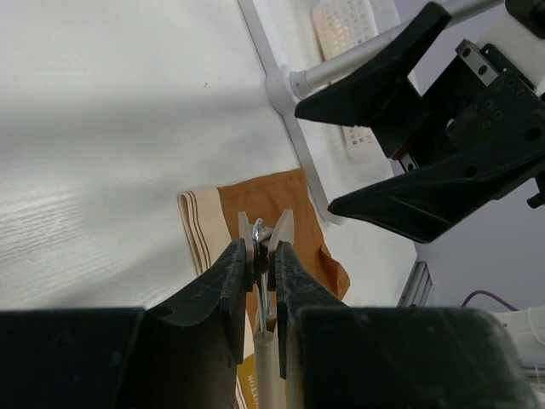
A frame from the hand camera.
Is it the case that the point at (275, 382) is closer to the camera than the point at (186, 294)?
No
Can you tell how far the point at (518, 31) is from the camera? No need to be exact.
20 cm
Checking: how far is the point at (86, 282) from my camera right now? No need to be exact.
19 cm
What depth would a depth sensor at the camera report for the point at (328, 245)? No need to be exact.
45 cm
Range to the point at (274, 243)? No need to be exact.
14 cm
